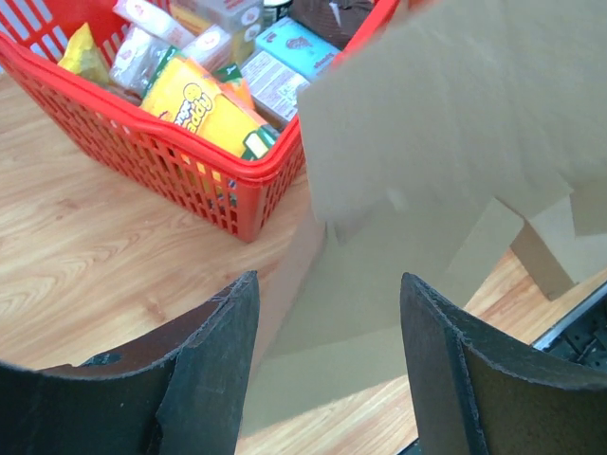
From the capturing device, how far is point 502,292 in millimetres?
549

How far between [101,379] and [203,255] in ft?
1.601

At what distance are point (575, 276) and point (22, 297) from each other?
0.667 m

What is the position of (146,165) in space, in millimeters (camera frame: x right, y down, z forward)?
(-166, -66, 447)

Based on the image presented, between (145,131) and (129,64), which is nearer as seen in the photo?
(145,131)

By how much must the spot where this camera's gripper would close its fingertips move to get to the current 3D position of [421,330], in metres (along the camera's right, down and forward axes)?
(0.023, 0.009, -0.039)

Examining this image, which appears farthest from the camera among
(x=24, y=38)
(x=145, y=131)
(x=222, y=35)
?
(x=222, y=35)

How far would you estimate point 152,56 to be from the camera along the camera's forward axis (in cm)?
48.7

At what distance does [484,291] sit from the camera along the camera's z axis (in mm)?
546

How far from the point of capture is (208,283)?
0.511 meters

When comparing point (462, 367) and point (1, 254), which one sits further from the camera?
point (1, 254)

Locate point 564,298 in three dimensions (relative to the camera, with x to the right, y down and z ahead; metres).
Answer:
(0.373, 0.101, 0.555)

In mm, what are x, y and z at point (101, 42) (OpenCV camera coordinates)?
(-237, -219, 500)

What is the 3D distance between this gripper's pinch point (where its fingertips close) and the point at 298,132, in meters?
0.200

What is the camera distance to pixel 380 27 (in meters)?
0.389

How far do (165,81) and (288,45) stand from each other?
0.216m

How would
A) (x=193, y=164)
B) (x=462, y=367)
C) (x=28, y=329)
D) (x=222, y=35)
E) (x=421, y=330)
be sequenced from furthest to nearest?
(x=222, y=35)
(x=28, y=329)
(x=193, y=164)
(x=421, y=330)
(x=462, y=367)

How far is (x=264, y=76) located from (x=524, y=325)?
0.474 meters

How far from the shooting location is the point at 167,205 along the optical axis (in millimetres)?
547

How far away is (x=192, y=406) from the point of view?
7.9cm

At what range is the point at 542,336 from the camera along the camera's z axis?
528 mm

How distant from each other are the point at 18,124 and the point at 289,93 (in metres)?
0.369

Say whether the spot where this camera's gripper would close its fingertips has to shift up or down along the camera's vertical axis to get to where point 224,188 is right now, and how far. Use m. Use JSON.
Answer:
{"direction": "up", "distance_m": 0.054}

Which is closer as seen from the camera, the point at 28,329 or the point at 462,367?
the point at 462,367

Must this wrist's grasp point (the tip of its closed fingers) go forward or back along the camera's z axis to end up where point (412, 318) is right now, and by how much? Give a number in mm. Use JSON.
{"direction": "back", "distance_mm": 25}

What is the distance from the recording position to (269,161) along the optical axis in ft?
1.031

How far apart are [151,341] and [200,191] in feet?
1.143
